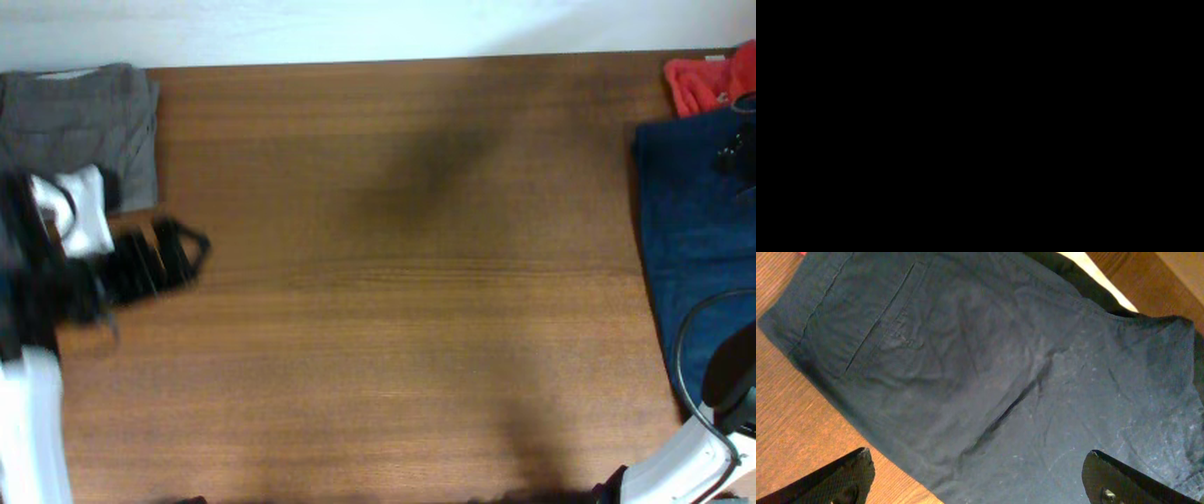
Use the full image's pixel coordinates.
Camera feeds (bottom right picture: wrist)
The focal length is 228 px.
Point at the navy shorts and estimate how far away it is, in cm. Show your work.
Position in the image: (987, 371)
Edge pixels: (809, 377), (1193, 377)
Size in pixels = 1193 − 809 = 384 px
Physical size ≈ 46.1 cm
Distance = focal length × physical size ÷ size in pixels = 228 × 46.1 ÷ 384 = 27.4 cm
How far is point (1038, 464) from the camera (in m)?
0.280
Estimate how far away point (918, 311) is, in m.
0.243
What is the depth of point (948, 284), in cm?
24.2
